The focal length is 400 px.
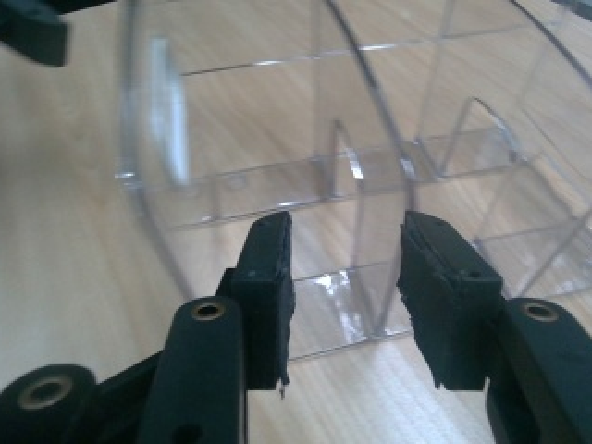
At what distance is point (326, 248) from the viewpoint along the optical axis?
0.253 metres

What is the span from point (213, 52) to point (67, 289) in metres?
0.259

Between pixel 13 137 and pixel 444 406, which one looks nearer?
pixel 444 406

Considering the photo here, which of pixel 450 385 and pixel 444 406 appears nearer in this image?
pixel 450 385

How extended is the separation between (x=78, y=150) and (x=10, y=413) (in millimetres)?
307

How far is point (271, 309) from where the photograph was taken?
0.074m

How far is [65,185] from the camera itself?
0.296 m

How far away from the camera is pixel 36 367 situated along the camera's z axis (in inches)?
8.60

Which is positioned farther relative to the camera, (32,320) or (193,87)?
(193,87)

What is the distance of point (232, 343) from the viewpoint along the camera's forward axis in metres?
0.062

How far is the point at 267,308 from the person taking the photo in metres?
0.074

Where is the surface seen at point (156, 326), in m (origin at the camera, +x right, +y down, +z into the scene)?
(-0.078, 0.059, 0.228)

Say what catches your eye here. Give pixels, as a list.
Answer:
- thin transparent wall [365,230]

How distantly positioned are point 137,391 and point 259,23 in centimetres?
43.0

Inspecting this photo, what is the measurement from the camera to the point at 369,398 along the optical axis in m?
0.200

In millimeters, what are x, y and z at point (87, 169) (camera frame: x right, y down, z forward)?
(-155, -39, 306)

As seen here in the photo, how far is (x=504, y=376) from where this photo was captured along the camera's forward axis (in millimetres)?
69

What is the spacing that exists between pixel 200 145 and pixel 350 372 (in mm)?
203
